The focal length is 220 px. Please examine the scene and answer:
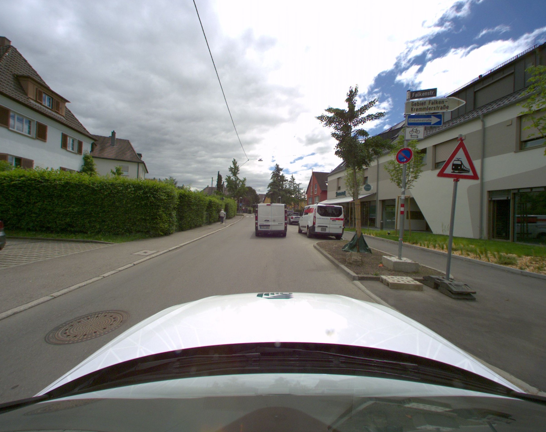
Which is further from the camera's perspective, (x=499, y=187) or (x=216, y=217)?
(x=216, y=217)

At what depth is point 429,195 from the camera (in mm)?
15617

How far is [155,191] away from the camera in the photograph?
1040 centimetres

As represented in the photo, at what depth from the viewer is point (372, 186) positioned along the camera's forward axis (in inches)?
872

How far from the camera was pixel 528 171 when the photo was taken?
10300 mm

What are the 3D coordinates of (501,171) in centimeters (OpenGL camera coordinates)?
(1187, 228, -1135)

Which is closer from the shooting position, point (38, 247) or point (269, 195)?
point (38, 247)

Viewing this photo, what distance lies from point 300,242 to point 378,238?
17.4ft

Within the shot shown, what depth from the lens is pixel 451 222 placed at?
1402 cm

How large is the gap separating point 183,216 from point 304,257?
32.3ft

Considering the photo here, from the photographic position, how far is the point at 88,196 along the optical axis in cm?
925

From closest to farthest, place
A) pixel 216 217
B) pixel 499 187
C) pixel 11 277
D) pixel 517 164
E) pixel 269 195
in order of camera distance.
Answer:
pixel 11 277 < pixel 517 164 < pixel 499 187 < pixel 216 217 < pixel 269 195

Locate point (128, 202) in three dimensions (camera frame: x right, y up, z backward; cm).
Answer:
(-654, 62, -977)

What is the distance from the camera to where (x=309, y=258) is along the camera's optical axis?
6871mm

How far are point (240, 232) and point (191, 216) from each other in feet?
11.5

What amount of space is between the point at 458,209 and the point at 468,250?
24.8 feet

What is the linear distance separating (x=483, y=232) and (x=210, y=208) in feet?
66.0

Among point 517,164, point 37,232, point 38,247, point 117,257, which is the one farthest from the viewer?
point 517,164

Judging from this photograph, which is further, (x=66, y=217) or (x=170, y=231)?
(x=170, y=231)

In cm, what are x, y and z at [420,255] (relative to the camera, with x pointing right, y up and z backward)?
(521, -138, -782)

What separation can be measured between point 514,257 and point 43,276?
39.5ft

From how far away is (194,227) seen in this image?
1672 centimetres

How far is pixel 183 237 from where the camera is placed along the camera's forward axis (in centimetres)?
1151
